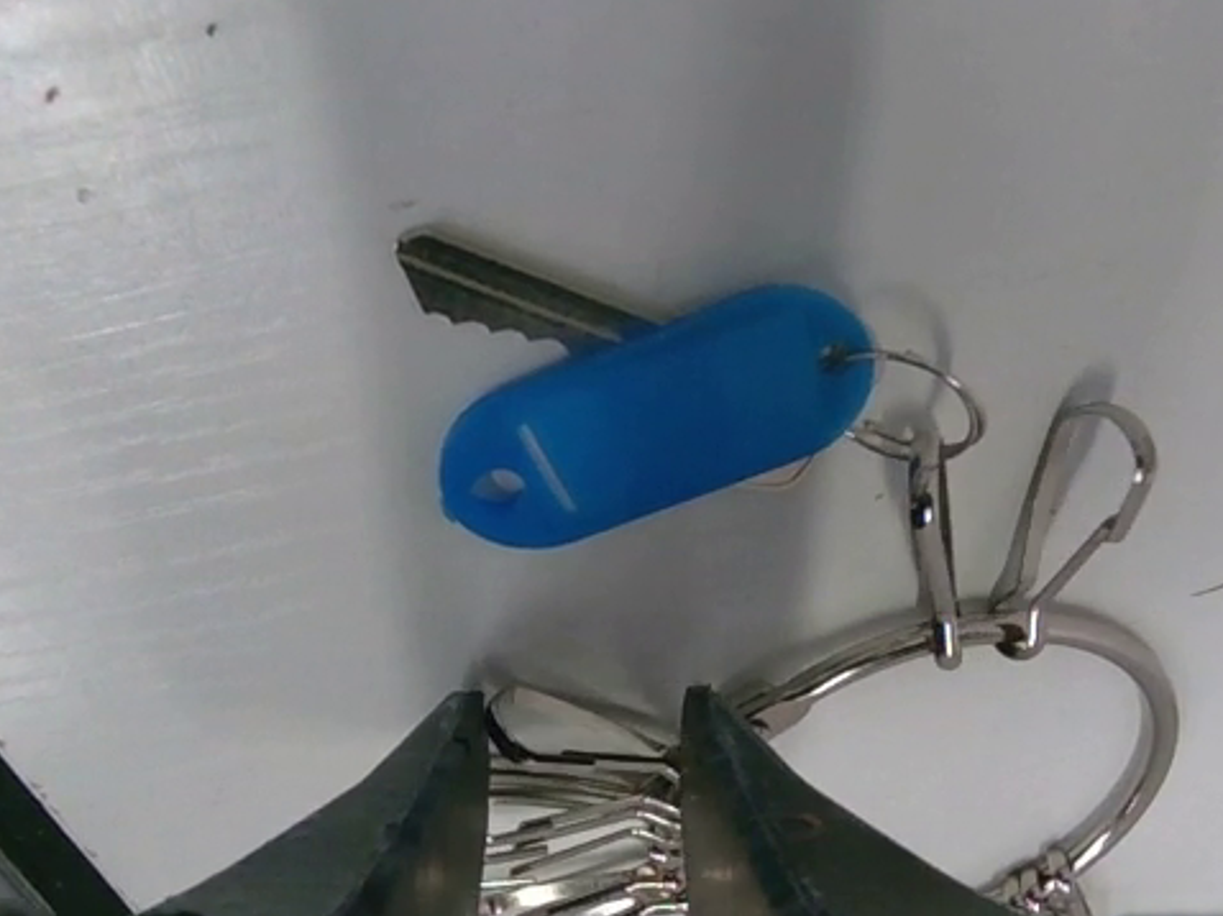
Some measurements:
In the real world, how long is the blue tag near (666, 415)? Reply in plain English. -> Taking its longest dimension, the blue tag near (666, 415) measures about 4.9 centimeters.
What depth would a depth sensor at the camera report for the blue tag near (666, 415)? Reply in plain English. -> The blue tag near (666, 415) appears at a camera distance of 11.7 centimeters.
